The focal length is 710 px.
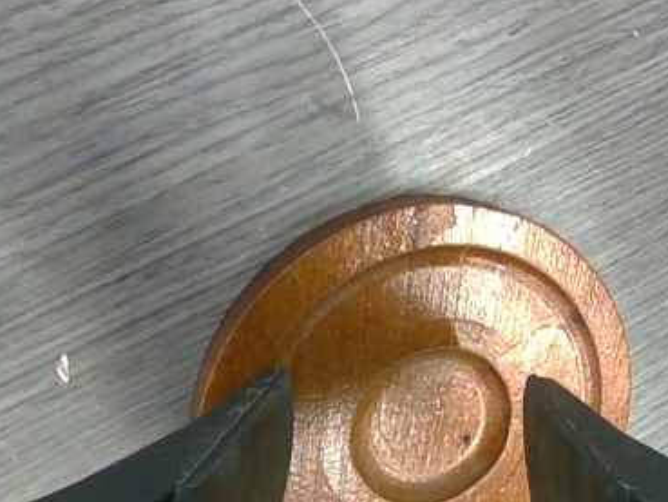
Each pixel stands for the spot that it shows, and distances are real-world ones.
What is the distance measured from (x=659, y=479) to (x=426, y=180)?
9.2 centimetres

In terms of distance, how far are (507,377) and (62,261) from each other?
0.101 m

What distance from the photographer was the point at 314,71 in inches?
5.88

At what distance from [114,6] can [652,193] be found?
131mm

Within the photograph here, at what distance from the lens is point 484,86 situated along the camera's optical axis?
159 mm

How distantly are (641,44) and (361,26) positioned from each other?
71 mm

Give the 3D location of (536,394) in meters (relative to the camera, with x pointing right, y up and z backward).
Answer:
(0.036, -0.026, -0.123)

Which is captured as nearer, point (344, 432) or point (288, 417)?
point (288, 417)

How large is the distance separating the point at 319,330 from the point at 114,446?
50mm

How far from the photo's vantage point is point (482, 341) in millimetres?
163

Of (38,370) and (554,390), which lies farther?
(38,370)

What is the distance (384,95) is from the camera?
15.4cm

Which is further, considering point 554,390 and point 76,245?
point 76,245

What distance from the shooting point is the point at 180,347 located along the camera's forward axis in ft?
0.503

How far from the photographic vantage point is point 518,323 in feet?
0.540

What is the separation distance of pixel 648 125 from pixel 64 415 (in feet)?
0.495

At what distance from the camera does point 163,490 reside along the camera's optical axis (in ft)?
0.271

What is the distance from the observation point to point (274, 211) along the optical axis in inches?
6.01

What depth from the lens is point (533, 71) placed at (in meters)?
0.162

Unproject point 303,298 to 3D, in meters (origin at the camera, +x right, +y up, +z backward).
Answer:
(-0.006, -0.010, -0.148)

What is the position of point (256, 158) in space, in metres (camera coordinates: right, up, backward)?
(-0.016, 0.019, -0.150)
